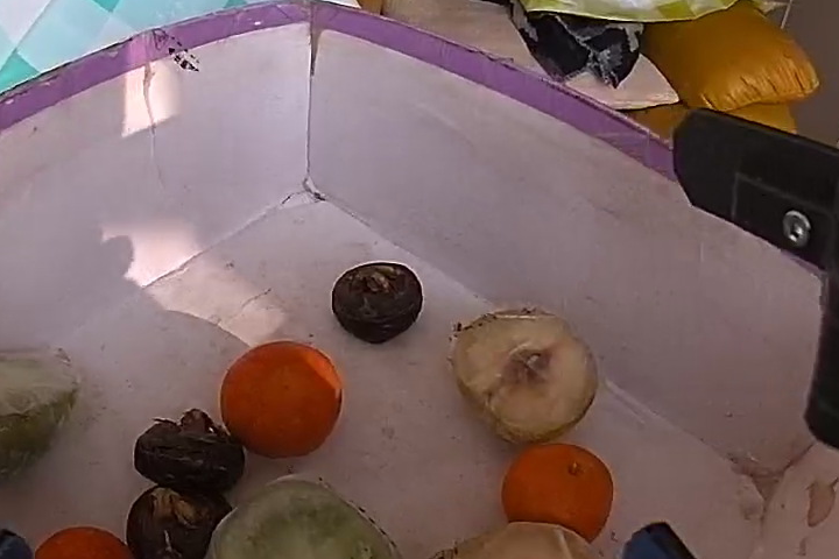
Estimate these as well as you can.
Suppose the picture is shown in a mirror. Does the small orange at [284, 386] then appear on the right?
yes
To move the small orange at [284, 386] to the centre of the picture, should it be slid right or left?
right
